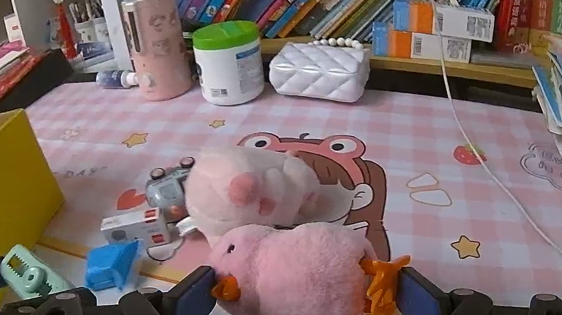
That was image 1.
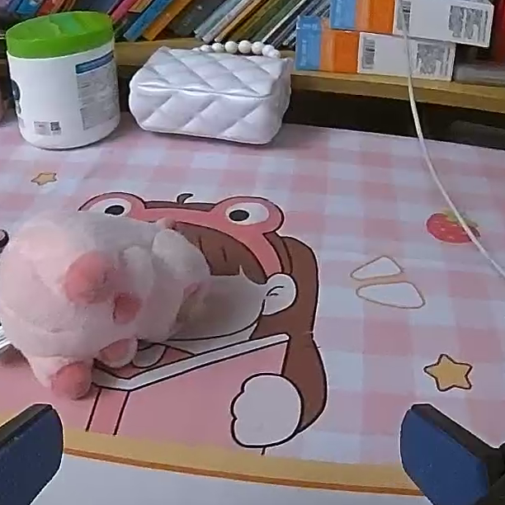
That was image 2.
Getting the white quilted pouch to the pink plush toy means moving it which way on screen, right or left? Left
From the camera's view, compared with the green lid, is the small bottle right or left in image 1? Left
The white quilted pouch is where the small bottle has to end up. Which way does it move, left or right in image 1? Right
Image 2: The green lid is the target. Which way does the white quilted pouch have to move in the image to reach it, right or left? Left
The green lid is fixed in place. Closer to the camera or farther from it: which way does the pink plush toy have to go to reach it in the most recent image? Farther
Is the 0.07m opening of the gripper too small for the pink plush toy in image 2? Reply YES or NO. YES
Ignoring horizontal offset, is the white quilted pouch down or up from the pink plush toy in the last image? Up
